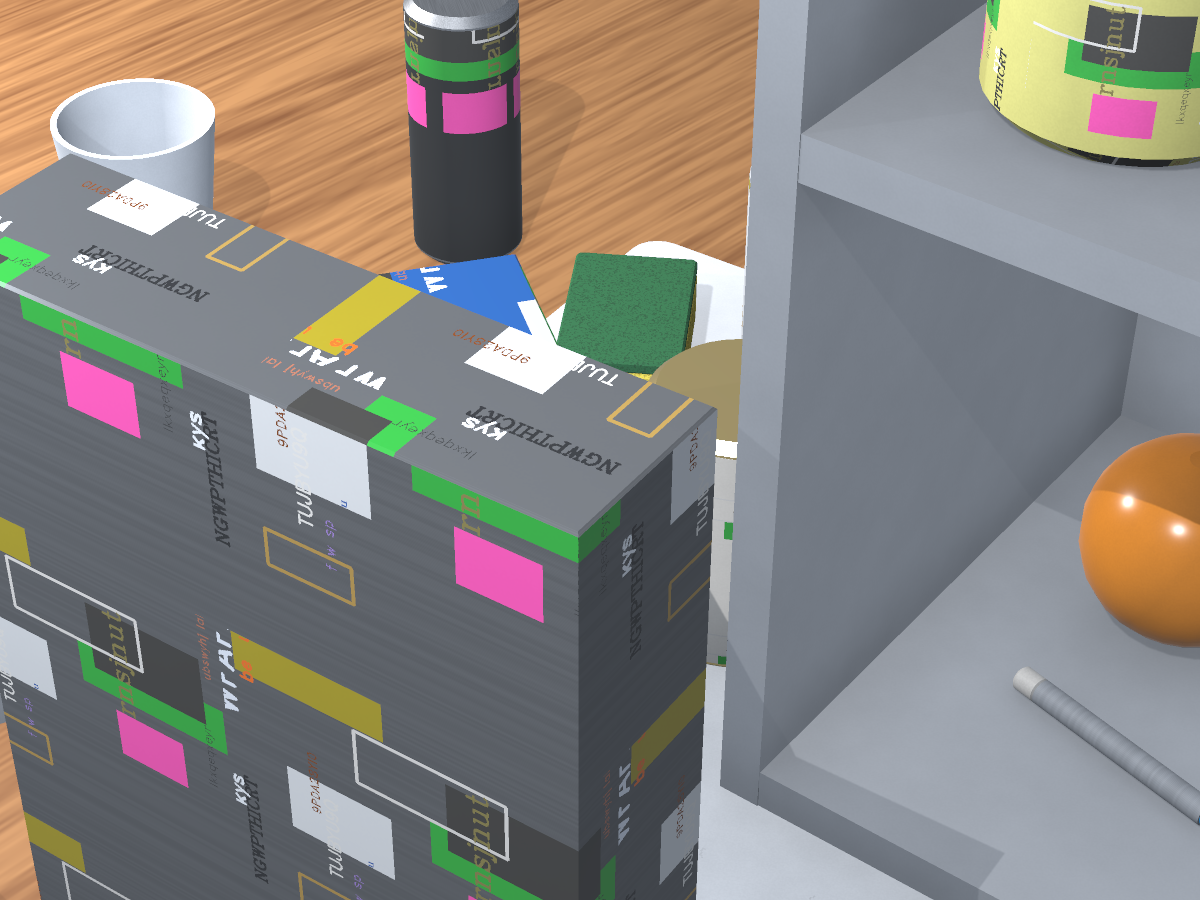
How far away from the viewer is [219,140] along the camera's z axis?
126.7 cm

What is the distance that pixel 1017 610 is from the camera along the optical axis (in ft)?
3.100

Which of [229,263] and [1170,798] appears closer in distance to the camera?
[229,263]

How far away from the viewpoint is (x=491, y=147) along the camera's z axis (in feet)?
3.710

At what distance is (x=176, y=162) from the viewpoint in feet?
3.499

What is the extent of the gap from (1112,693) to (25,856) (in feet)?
1.324

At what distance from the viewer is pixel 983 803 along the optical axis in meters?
0.862

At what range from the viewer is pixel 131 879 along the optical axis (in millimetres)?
705

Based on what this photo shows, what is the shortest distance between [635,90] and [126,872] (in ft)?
2.309

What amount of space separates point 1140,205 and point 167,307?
0.278m

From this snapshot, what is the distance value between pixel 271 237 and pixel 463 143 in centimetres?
52.9

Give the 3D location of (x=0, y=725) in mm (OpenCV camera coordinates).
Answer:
(-227, 105, 917)

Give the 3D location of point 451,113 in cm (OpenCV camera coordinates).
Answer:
(-6.9, -15.5, 111.6)

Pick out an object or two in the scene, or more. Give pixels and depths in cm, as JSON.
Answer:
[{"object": "can", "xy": [464, 127], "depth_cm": 112.0}]

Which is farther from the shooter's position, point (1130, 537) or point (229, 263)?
point (1130, 537)

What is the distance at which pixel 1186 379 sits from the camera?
101.6 cm

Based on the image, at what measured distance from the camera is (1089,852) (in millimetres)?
843

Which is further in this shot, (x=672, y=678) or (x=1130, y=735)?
(x=1130, y=735)
